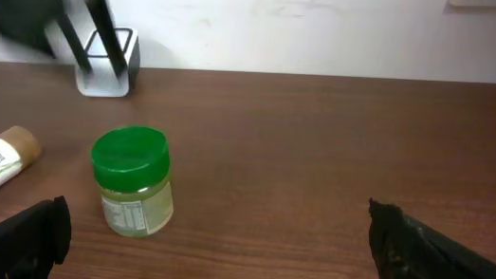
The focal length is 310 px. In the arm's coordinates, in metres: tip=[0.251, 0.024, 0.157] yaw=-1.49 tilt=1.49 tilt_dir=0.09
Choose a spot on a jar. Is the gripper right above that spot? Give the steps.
Jar: pixel (132, 181)
Where the gripper would land: below the image
Offset right in the image ≈ -0.065 m
Offset up in the image ≈ 0.121 m
Image right, in the arm's axes = (cos(yaw), sin(yaw)) = (cos(-1.49), sin(-1.49)) = (0.081, -0.997)
Image up, in the arm's axes = (-sin(yaw), cos(yaw)) = (0.997, 0.081)
Move = offset right × image right + offset up × image up = -0.065 × (0.081, -0.997) + 0.121 × (0.997, 0.081) = (0.115, 0.075) m
Goal = tip + move = (0.251, 0.024) + (0.115, 0.075) = (0.366, 0.099) m
Distance to move = √(0.115² + 0.075²) = 0.137 m
Lined up (within 0.02 m)? 0.137 ≥ 0.02, so no
